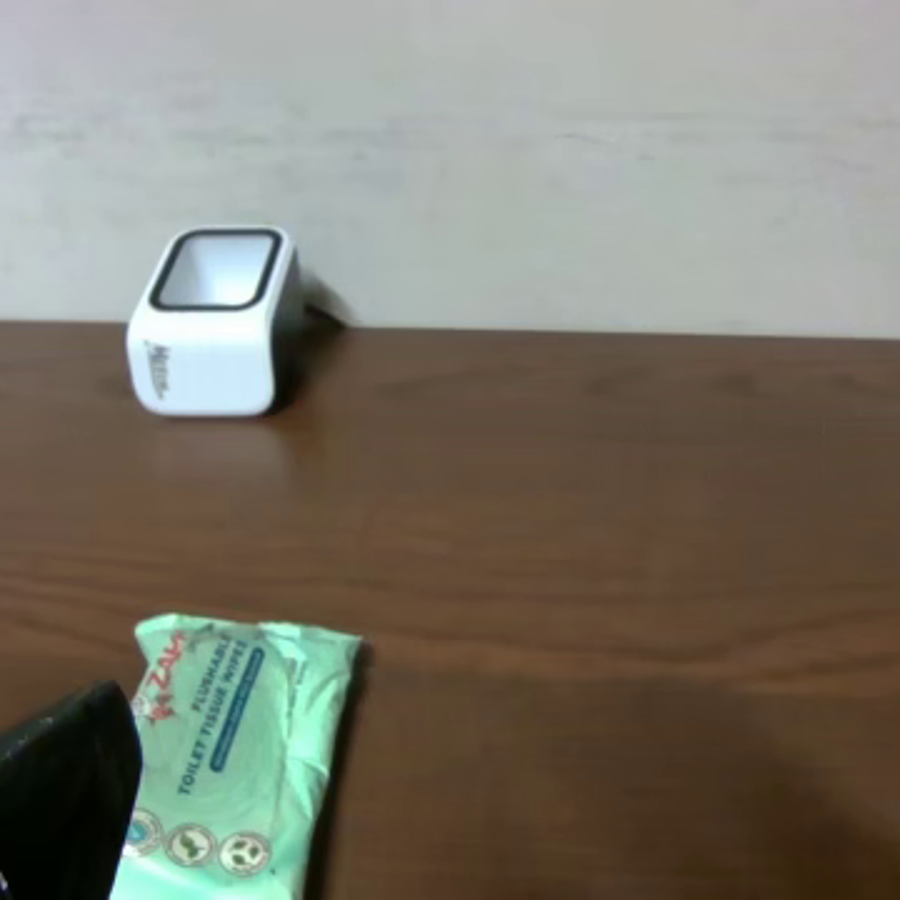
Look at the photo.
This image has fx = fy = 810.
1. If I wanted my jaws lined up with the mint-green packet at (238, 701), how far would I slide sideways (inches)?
Left: 4 in.
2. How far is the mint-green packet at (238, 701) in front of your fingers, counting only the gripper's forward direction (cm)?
Approx. 13 cm.
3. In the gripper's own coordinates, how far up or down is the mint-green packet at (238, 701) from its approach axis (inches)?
Down: 4 in.
